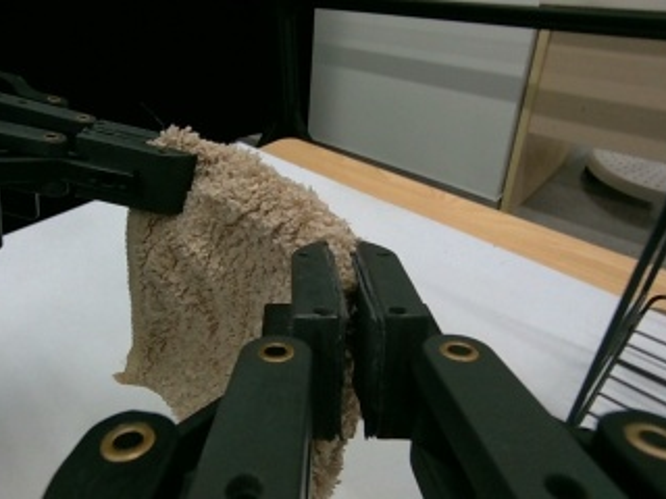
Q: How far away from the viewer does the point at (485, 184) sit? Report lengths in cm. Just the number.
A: 158.2
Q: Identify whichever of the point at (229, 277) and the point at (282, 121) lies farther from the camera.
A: point at (282, 121)
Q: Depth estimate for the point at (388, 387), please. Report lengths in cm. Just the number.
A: 8.0
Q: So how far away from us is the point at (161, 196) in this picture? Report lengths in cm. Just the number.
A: 16.1
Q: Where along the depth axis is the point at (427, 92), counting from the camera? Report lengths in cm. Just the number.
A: 155.7
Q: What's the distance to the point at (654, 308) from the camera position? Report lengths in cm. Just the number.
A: 40.9
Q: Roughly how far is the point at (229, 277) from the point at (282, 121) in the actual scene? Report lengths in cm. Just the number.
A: 152.8
